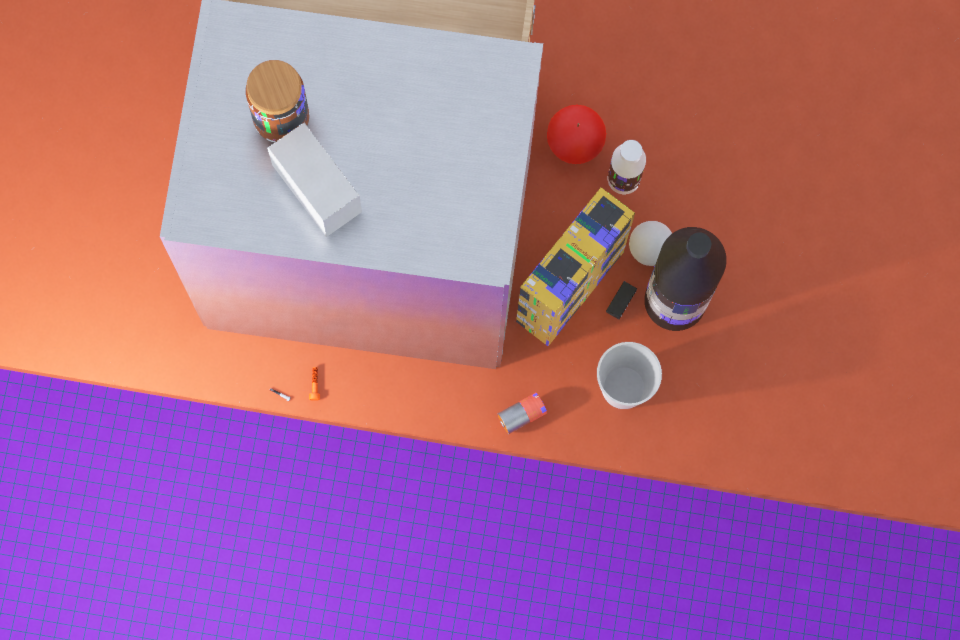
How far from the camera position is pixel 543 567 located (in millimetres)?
3668

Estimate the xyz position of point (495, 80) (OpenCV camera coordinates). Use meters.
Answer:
(0.019, -0.290, 2.686)

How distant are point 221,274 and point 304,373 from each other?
359mm

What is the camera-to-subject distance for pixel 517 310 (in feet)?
10.224

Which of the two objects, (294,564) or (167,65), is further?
(294,564)

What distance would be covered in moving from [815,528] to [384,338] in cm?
102.4

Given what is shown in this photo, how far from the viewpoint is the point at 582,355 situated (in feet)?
10.180

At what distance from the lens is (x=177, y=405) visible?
372.1 centimetres

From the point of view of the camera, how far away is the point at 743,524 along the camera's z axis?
3.688m

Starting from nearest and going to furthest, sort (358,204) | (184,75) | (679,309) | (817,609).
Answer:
(358,204) < (679,309) < (184,75) < (817,609)

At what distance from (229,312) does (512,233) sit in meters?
0.512

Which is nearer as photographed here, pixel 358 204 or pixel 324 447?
pixel 358 204

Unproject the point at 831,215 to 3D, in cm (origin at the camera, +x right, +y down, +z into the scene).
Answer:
(50.0, -14.9, 315.3)

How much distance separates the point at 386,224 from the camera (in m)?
2.643

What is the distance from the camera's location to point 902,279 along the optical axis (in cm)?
313.3

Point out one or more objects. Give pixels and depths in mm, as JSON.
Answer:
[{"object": "block", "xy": [621, 300], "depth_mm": 3108}, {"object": "bottle", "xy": [626, 167], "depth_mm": 3052}]

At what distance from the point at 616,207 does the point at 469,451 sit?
34.72 inches

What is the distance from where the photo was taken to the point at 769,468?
120.89 inches
